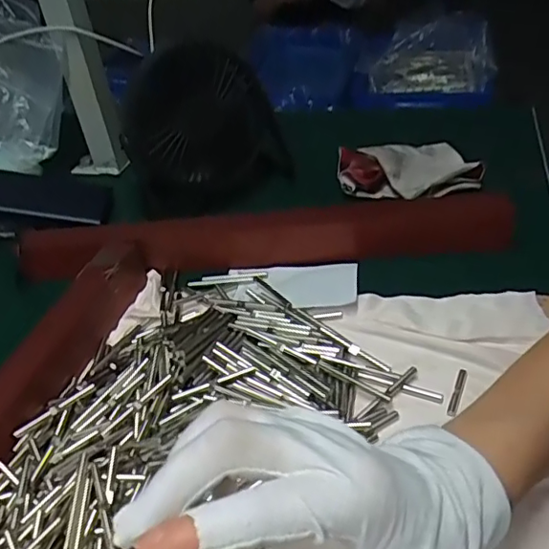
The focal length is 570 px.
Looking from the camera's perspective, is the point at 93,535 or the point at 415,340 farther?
the point at 415,340

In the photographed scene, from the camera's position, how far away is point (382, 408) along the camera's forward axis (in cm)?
34.1

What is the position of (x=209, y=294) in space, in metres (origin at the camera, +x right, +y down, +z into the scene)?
(-0.050, 0.015, 0.439)

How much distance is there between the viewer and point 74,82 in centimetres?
55.3

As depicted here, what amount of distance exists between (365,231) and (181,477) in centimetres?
29.3

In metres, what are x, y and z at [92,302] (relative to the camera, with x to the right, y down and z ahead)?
(-0.133, 0.021, 0.414)

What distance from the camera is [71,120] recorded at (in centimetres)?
58.7

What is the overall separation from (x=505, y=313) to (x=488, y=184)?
0.166m

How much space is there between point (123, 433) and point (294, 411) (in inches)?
6.10

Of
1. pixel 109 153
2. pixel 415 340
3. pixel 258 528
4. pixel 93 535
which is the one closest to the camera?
pixel 258 528

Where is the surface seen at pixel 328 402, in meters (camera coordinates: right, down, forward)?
(0.033, 0.077, 0.345)

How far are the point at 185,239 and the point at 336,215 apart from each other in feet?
0.414

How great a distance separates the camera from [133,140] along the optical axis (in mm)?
491

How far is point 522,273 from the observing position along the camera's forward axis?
0.434m

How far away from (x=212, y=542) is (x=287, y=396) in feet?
0.580

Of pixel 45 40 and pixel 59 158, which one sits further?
pixel 59 158

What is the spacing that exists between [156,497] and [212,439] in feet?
0.085

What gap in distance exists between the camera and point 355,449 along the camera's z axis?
20.4 cm

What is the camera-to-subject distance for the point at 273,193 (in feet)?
1.866

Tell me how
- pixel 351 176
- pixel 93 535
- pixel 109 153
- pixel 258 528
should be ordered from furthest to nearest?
pixel 109 153
pixel 351 176
pixel 93 535
pixel 258 528

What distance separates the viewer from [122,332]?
1.397ft

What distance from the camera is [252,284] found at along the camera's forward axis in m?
0.450

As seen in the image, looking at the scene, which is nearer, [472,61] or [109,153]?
[109,153]
